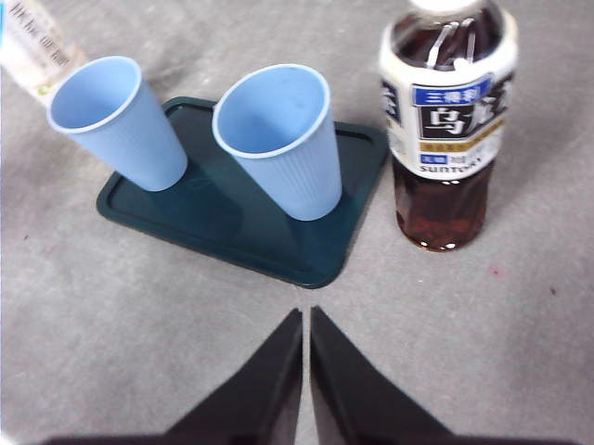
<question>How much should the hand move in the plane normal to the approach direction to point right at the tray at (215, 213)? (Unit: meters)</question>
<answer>Left: 0.083 m and down: 0.062 m.</answer>
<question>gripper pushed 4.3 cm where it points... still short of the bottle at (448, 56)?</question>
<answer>Yes.</answer>
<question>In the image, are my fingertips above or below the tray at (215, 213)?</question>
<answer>Below.</answer>
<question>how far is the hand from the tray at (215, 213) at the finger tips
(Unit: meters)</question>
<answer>0.281 m.</answer>
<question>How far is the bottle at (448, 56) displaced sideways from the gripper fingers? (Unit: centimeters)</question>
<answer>Right: 6.1 cm.</answer>
